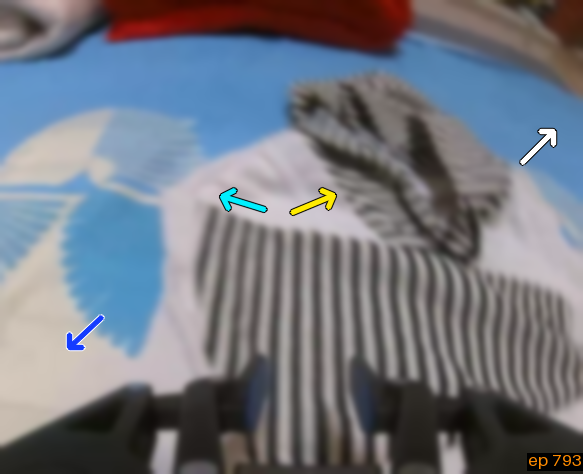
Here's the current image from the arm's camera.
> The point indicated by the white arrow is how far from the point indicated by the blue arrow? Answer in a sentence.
My estimate is 88.7 cm.
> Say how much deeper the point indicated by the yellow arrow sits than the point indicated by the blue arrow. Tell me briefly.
About 13.3 cm further away.
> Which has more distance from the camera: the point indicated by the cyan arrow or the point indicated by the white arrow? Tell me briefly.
Farther: the point indicated by the white arrow
